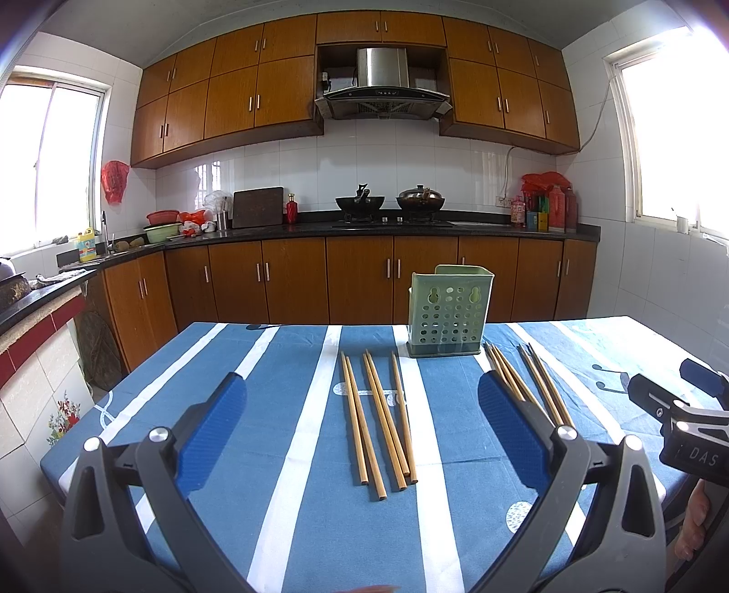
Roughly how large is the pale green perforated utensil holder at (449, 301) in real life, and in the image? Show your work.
Actual size ≈ 15.3 cm
Edge pixels: (448, 355), (452, 265)
Size in the image = √((452 - 448)² + (355 - 265)²) = 90 px
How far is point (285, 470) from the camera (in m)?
0.231
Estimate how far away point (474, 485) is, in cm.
20.6
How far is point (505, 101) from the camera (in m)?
1.401
